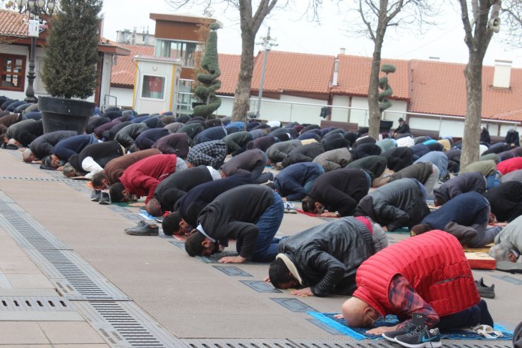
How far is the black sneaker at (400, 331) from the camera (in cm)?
562.5
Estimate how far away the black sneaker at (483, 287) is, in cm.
761.3
